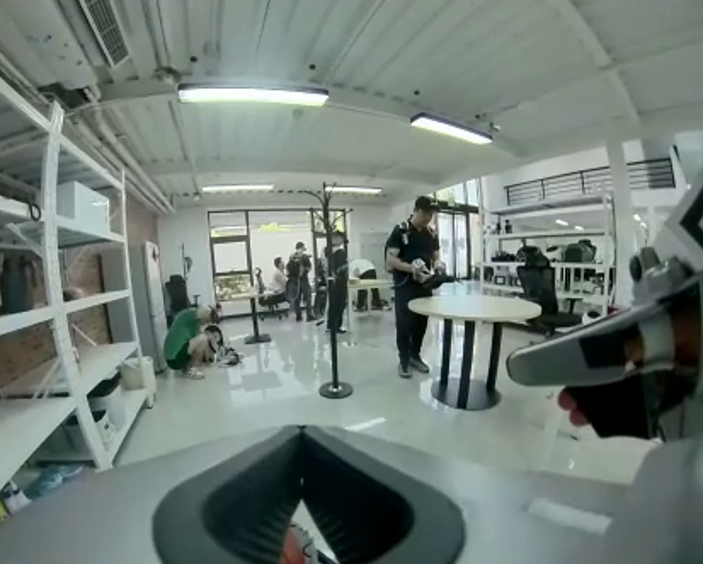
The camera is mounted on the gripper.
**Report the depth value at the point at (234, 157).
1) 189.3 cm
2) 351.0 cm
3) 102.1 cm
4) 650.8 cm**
2

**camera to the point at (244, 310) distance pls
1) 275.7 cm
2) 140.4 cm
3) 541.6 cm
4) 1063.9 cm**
3

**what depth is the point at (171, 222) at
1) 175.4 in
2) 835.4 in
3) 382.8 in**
1

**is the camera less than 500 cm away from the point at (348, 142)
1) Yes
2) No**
1

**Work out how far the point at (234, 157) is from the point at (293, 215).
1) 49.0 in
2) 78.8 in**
2

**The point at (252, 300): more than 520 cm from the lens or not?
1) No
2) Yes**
1

